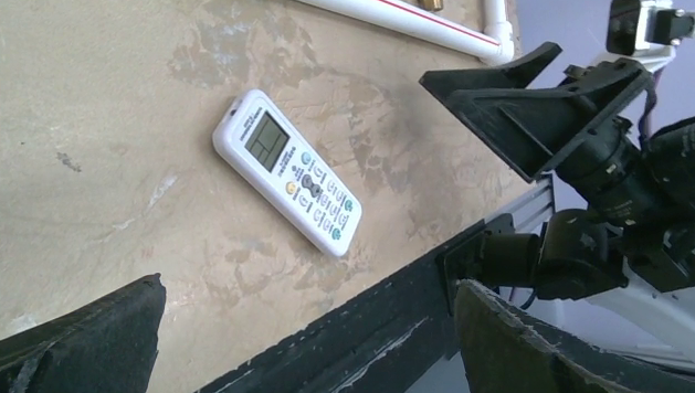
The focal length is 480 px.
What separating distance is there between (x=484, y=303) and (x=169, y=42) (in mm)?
230

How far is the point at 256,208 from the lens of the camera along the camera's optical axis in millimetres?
312

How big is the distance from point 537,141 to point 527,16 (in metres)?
0.519

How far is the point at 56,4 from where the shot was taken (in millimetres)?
222

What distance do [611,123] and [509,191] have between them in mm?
298

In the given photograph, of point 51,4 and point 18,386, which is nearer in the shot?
point 18,386

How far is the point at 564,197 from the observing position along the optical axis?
2.621 feet

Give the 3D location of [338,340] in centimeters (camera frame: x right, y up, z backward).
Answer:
(-0.7, -11.4, -37.1)

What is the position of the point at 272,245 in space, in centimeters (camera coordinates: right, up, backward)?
(-5.1, -3.4, -32.1)

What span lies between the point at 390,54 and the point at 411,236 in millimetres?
172

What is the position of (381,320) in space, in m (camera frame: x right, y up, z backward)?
(0.030, -0.110, -0.417)

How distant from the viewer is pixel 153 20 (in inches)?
10.24

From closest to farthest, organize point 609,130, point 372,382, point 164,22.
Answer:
point 164,22 → point 609,130 → point 372,382

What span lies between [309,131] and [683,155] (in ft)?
0.906

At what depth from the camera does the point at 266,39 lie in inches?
12.79

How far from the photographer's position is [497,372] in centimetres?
11.1

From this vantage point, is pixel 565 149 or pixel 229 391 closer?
pixel 229 391

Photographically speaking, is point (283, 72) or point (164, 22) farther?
point (283, 72)

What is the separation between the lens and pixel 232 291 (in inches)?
11.51

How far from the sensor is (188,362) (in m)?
0.266

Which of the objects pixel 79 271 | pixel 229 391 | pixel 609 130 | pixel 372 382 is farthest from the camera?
pixel 372 382

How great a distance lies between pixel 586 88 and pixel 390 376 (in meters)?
0.280

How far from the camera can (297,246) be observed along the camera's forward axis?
34.0cm
